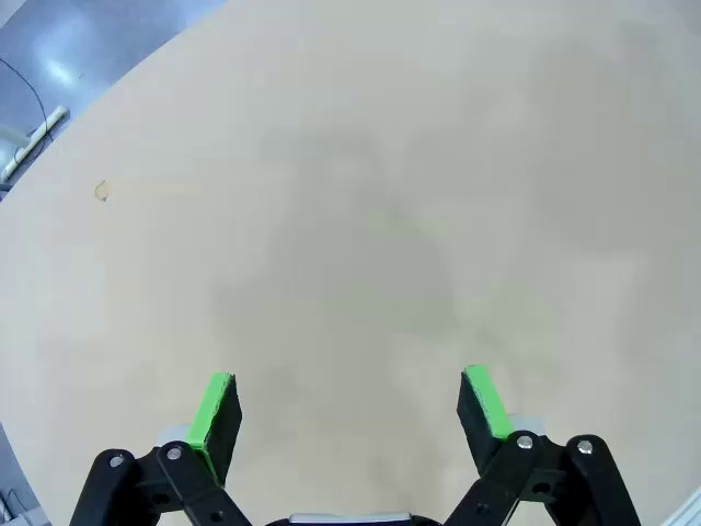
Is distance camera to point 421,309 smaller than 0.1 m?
No
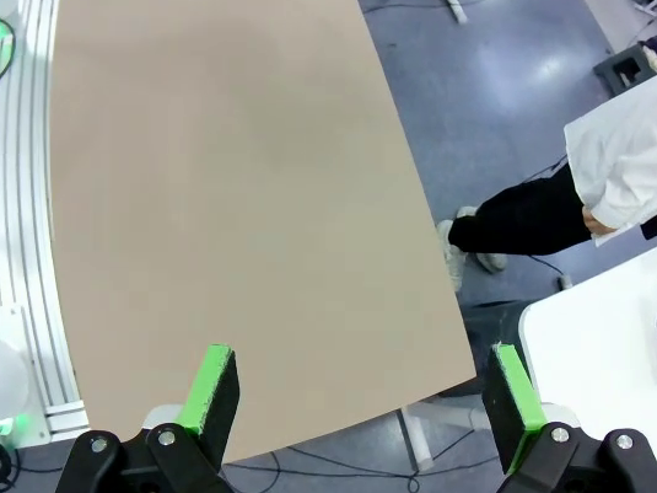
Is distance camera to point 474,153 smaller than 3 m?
Yes
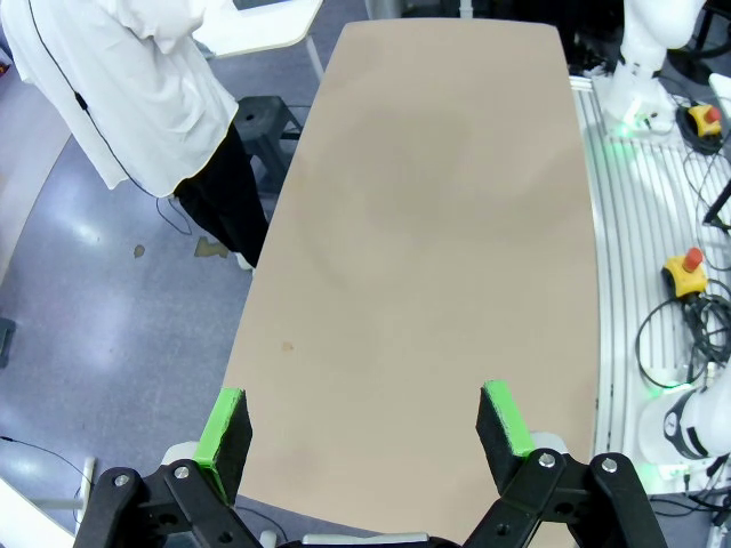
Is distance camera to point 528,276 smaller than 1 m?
Yes
